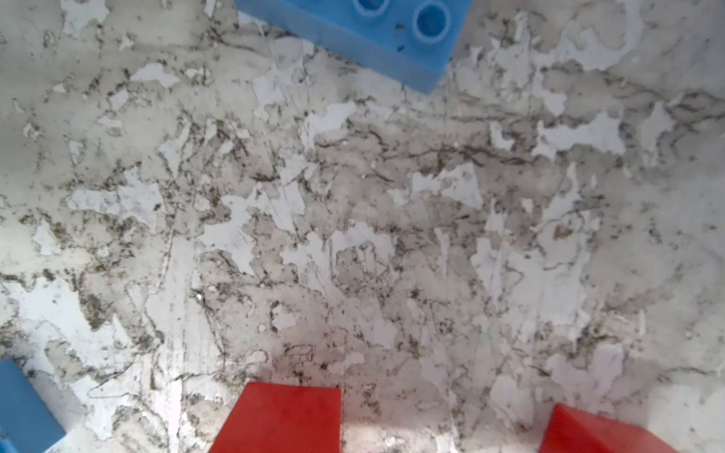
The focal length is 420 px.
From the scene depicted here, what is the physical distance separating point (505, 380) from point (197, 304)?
0.104 m

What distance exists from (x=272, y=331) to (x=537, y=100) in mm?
105

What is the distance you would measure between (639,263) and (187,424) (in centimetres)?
15.4

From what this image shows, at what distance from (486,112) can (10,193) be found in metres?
0.154

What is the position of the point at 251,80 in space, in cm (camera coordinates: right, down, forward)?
(-3.5, -4.1, 13.4)

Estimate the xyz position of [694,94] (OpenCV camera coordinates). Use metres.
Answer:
(0.097, -0.035, 0.140)

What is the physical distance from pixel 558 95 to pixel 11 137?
0.563ft

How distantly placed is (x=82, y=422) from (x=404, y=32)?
0.154 metres

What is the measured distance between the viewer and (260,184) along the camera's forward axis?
134mm

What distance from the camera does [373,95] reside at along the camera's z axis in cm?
13.6

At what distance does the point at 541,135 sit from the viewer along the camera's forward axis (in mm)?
138

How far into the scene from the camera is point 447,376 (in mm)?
137

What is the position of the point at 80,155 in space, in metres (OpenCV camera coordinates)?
(-0.091, -0.021, 0.132)

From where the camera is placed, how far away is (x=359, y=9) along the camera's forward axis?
11.3cm

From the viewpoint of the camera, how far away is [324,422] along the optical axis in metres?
0.107

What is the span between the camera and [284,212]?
0.135m

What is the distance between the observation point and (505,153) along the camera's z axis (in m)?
0.138

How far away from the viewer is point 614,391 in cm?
14.0
